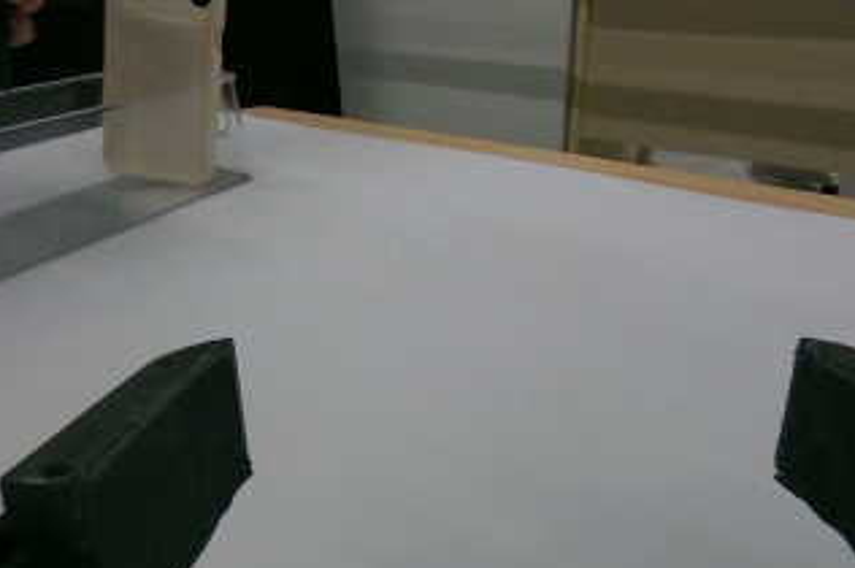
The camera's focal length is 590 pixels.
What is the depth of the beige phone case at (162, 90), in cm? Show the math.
Physical size ≈ 7.0 cm
Opposite edges: (107, 89), (218, 92)
Size in the image = √((218 − 107)² + (92 − 89)²) = 111 px
Distance = focal length × physical size / size in the image = 590 × 7.0 / 111 = 37.2 cm
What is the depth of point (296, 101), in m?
1.491
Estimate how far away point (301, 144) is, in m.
0.509
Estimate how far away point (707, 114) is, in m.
1.344
